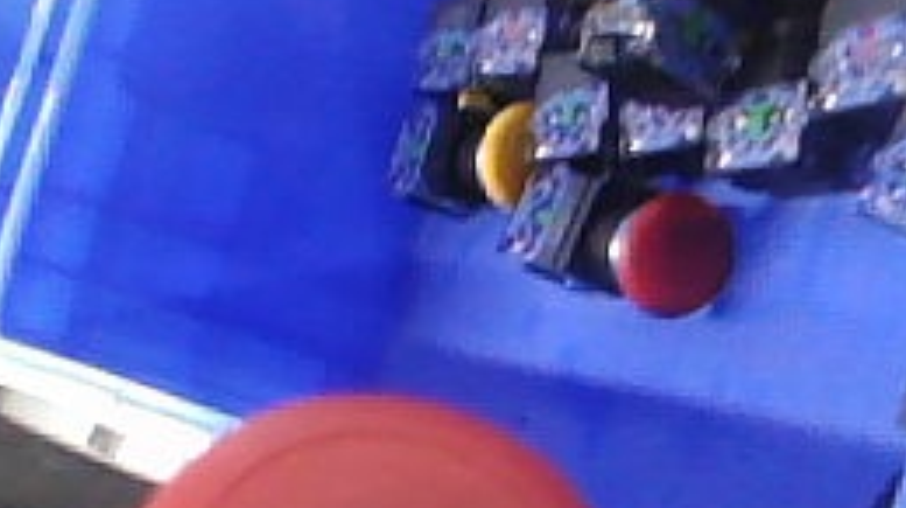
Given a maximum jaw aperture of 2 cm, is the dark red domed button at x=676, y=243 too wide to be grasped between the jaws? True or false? True
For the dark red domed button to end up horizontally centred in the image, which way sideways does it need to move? left
